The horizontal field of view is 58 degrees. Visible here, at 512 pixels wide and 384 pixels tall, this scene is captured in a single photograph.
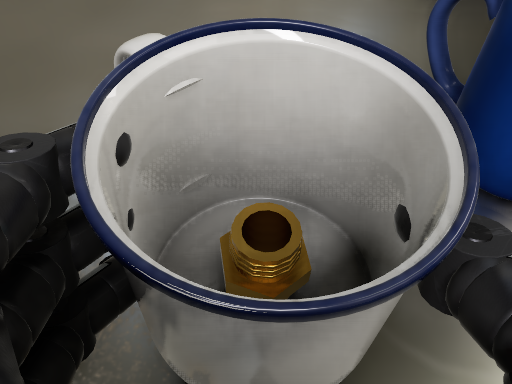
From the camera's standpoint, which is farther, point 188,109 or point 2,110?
point 2,110

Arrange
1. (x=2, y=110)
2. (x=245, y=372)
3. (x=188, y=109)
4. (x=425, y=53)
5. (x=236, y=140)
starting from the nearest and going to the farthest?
(x=245, y=372), (x=188, y=109), (x=236, y=140), (x=2, y=110), (x=425, y=53)

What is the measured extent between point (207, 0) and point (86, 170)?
31.4 centimetres

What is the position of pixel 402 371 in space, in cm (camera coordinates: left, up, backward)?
(-6.1, -7.5, -19.1)

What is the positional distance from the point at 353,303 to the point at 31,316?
0.066 meters

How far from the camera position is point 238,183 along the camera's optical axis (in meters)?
0.178

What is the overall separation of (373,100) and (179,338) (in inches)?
3.24

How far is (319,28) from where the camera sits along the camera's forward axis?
12.7cm

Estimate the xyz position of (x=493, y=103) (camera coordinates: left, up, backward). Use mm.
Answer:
(-114, 43, -220)

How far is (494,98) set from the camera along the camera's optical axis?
0.219 metres

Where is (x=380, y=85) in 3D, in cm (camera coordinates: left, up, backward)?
(-3.4, 2.9, -12.5)

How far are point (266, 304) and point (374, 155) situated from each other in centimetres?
8.0

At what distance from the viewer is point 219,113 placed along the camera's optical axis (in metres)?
0.147

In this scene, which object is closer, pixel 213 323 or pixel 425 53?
pixel 213 323

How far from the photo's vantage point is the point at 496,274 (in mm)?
99

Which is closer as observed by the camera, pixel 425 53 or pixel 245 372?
pixel 245 372

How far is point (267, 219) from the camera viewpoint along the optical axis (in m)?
0.143

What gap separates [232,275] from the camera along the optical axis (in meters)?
0.140

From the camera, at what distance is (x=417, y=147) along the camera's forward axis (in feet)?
0.393

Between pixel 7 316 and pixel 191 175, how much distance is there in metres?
0.082

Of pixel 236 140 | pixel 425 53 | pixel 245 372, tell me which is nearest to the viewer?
pixel 245 372

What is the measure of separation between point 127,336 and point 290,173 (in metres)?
0.100

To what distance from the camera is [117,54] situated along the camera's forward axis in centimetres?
14.2
